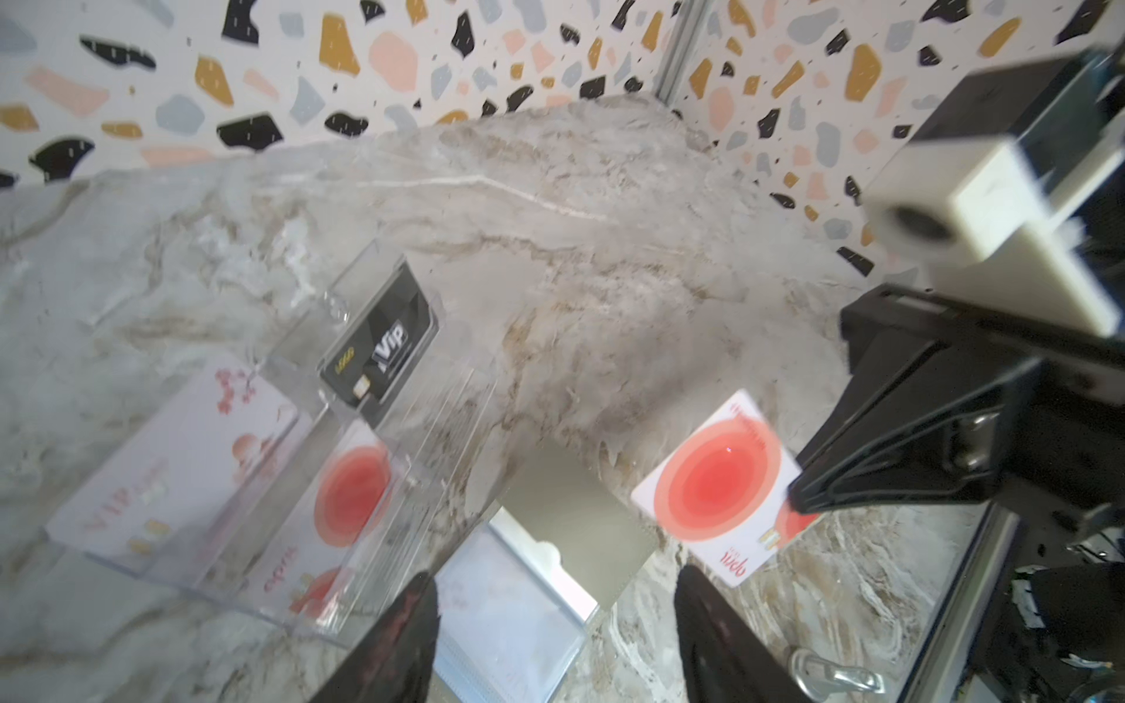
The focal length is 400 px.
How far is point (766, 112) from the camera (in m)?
0.645
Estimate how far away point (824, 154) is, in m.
0.610
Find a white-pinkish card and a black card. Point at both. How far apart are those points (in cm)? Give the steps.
White-pinkish card: pixel (712, 494), depth ≈ 15.4 cm
Black card: pixel (388, 338), depth ≈ 25.7 cm
Difference across the image ≈ 18.1 cm
Depth difference = 25.7 - 15.4 = 10.3 cm
Straight-line distance = sqrt(difference across the image^2 + depth difference^2) = sqrt(18.1^2 + 10.3^2) = 20.8 cm
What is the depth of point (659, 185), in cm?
56.2
